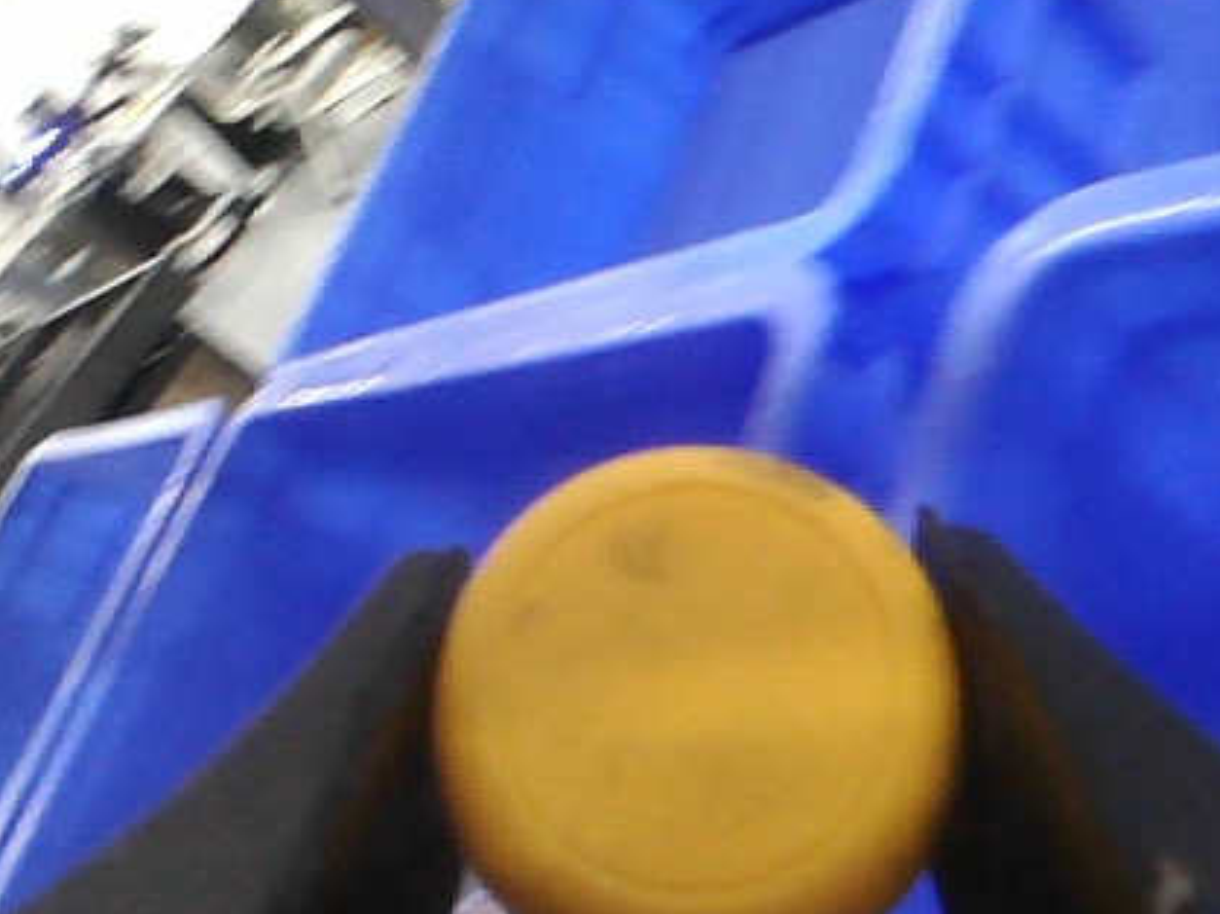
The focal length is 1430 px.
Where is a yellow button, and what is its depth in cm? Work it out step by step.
Position in the image: (696, 708)
Edge pixels: (436, 716), (955, 716)
Apparent span = 955 - 436 = 519 px
Actual span ≈ 3.5 cm
Depth = focal length × actual span / apparent span = 1430 × 3.5 / 519 = 9.6 cm
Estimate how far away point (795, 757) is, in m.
0.095
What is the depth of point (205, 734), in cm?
64.0
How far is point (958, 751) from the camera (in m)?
0.097
